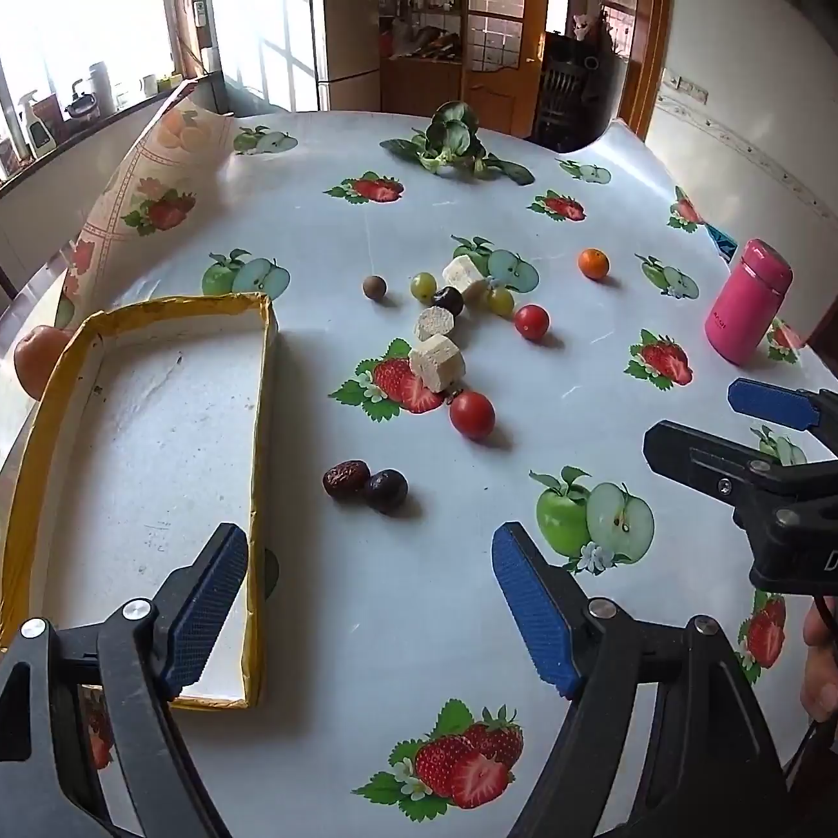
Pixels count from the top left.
1. Cropping slivers off the image's lower edge, which object is lost sooner, the red date or the small orange at pixel [594, 263]?
the red date
2. Starting your eye at the red date in the image and moving it to the small orange at pixel [594, 263], does your gaze move left or right?
right
3. Would moving the large orange fruit at pixel [38, 361] leftward in the camera view bring it horizontally closer to the brown longan?
no
4. If the brown longan were picked up and set down right beside the dark plum, would it have moved mostly toward the camera or away from the camera?
toward the camera
5. Which direction, right or left as seen by the camera, moves the red date horizontally farther from the small orange at pixel [594, 263]?
left
6. In pixel coordinates with the origin at the top-left and y increasing downward, which has the larger y value: the red date or the brown longan?
the red date
